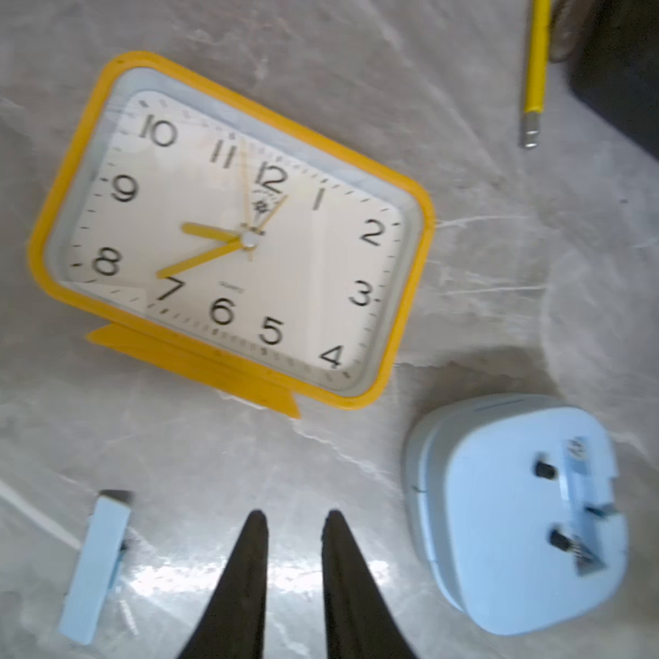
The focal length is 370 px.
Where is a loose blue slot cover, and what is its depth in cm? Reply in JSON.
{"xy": [95, 564], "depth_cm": 16.9}
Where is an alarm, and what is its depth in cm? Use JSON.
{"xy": [514, 513], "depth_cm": 16.4}
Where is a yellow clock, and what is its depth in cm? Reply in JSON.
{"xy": [230, 229], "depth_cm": 15.8}
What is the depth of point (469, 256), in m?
0.21
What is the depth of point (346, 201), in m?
0.17
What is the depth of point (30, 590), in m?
0.16
